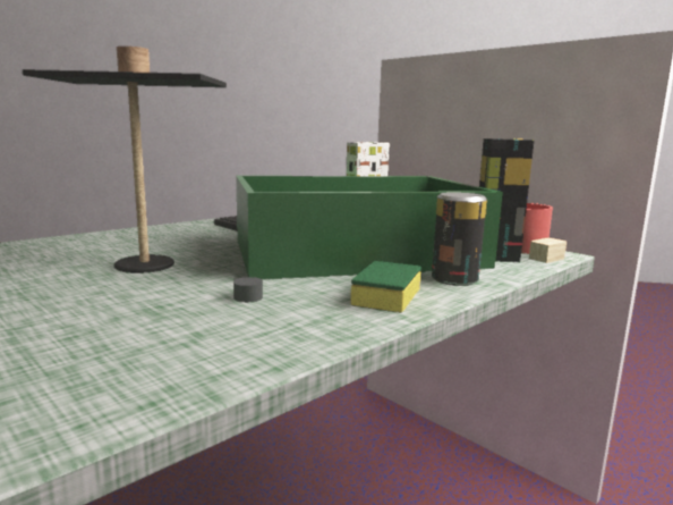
The depth at the sponge located at (385, 286) is 584 millimeters.
The photo places the cylinder located at (247, 289) at a depth of 605 millimeters.
Of the point at (363, 331) and the block located at (547, 250), the lower depth value goes to the point at (363, 331).
Measured from the camera, the point at (446, 207) is 677 millimeters away.
The point at (71, 359) appears at a camera distance of 452 millimeters.
From the camera's viewpoint, the farther of the point at (219, 346) and the point at (348, 161) is the point at (348, 161).
The distance from the camera to the point at (599, 364) comes out to 1138 millimeters.
